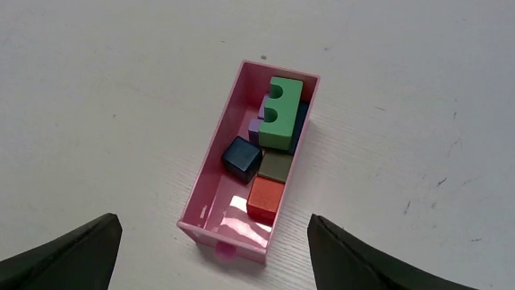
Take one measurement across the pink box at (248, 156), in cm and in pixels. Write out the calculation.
Real span ≈ 18.1 cm
Endpoints: (217, 256), (276, 67)
Span in pixels = √((276 − 217)² + (256 − 67)²) = 198 px
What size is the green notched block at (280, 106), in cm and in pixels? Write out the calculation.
Real span ≈ 6.5 cm
Endpoints: (272, 147), (287, 78)
Span in pixels = √((287 − 272)² + (147 − 78)²) = 71 px
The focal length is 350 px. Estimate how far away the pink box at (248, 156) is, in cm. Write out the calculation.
Distance from the camera = focal length × real span / span in pixels = 350 × 18.1 / 198 = 32.0 cm
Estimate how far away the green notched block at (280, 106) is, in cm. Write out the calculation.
Distance from the camera = focal length × real span / span in pixels = 350 × 6.5 / 71 = 32.0 cm
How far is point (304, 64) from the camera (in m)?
0.405
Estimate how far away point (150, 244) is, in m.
0.350
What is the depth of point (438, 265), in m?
0.316
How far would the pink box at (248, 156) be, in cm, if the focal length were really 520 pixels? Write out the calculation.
Distance from the camera = focal length × real span / span in pixels = 520 × 18.1 / 198 = 47.5 cm
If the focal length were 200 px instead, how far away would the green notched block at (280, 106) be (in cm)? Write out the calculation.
Distance from the camera = focal length × real span / span in pixels = 200 × 6.5 / 71 = 18.3 cm
